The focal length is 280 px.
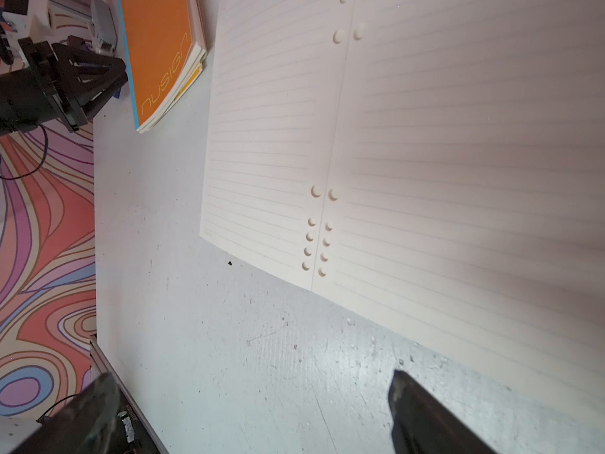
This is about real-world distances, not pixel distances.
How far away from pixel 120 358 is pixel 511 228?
594mm

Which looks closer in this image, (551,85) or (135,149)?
(551,85)

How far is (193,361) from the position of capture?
1.010 ft

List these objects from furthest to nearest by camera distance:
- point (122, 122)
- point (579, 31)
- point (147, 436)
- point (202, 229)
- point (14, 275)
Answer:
point (14, 275)
point (122, 122)
point (147, 436)
point (202, 229)
point (579, 31)

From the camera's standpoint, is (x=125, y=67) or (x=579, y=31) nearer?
(x=579, y=31)

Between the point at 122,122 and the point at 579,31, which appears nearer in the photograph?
the point at 579,31

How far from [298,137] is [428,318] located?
13.2cm

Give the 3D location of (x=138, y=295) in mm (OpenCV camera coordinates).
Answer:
(-263, 103, 410)

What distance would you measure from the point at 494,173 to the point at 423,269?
0.166ft

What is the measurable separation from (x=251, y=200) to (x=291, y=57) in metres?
0.10

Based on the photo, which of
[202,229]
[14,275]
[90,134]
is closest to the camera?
[202,229]

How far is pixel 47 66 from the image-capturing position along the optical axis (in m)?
0.28

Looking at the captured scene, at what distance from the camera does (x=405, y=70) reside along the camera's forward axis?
159mm

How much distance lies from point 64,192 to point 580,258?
796 mm

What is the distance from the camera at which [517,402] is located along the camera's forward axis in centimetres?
13.7

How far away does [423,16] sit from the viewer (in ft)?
0.50

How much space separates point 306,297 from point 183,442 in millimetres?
281

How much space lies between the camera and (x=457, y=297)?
0.15 meters

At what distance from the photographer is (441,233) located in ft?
0.50

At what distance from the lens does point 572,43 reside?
12.4cm

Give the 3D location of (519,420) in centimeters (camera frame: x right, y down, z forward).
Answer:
(9.0, 7.7, 13.7)

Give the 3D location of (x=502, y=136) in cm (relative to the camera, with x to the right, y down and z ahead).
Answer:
(8.3, -3.6, 13.6)

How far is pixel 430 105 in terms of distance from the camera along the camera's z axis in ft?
0.50
